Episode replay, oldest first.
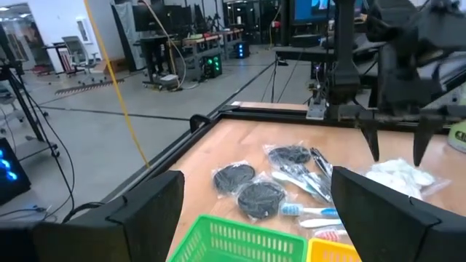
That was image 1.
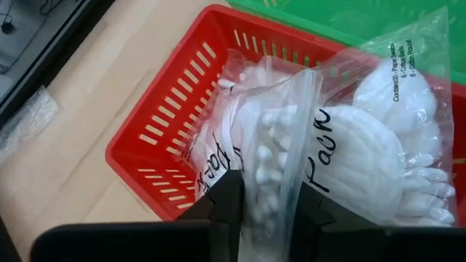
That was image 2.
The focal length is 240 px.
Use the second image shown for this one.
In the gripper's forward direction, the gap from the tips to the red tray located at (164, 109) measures 4.8 centimetres.
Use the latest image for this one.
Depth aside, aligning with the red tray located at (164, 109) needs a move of 5.5 centimetres to the left and 1.9 centimetres up.
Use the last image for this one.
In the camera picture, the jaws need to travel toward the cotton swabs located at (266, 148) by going up.
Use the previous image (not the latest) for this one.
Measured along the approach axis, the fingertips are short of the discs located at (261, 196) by 26.3 centimetres.
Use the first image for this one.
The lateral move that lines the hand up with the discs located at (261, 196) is 3.7 centimetres to the right.
